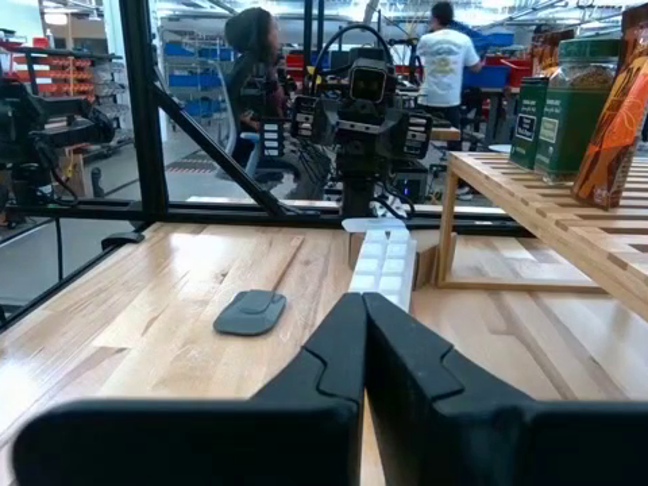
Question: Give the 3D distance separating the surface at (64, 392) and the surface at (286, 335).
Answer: roughly 19.8 centimeters

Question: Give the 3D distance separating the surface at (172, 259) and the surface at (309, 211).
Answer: roughly 25.5 centimeters

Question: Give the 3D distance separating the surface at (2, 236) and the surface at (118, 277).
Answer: roughly 274.3 centimeters

